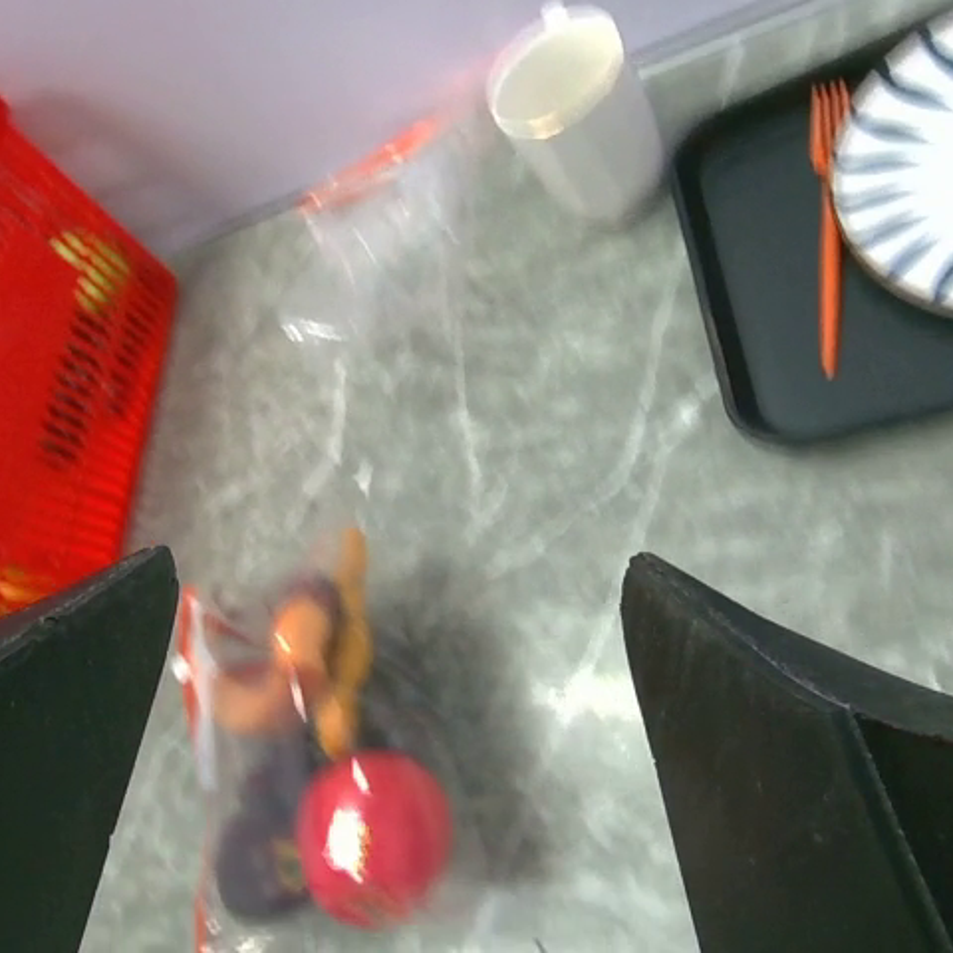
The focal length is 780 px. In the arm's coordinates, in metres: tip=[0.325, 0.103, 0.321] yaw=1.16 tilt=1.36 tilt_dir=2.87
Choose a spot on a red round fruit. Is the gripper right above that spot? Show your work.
Red round fruit: pixel (376, 824)
Where the gripper would land: (757, 737)
Offset right in the picture ≈ -0.158 m
Offset up in the picture ≈ -0.040 m
Picture right, in the arm's axes = (cos(yaw), sin(yaw)) = (cos(1.16), sin(1.16)) = (0.399, 0.917)
Picture up, in the arm's axes = (-sin(yaw), cos(yaw)) = (-0.917, 0.399)
Move = offset right × picture right + offset up × picture up = -0.158 × (0.399, 0.917) + (-0.040) × (-0.917, 0.399) = (-0.026, -0.161) m
New position = tip + move = (0.325, 0.103) + (-0.026, -0.161) = (0.299, -0.058) m
Length of the move = √((-0.026)² + (-0.161)²) = 0.163 m
Lined up (within 0.02 m)? 0.163 ≥ 0.02, so no
